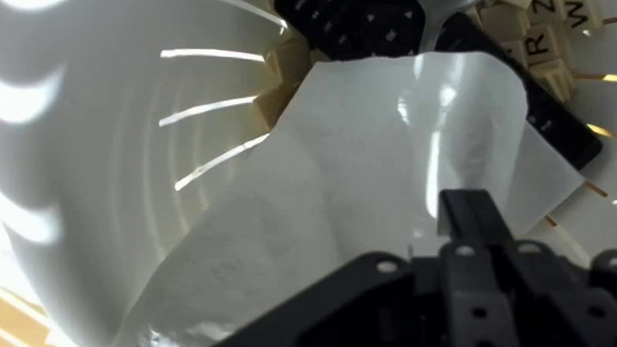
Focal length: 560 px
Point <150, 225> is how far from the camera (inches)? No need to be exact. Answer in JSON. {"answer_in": 10}
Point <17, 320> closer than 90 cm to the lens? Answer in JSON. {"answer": true}
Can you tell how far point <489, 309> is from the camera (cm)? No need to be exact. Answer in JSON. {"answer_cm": 10}
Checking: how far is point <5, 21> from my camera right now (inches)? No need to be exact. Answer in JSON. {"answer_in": 7}
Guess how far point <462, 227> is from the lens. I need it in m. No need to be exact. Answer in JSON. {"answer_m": 0.14}
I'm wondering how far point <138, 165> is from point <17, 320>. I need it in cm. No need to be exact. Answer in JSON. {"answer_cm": 24}
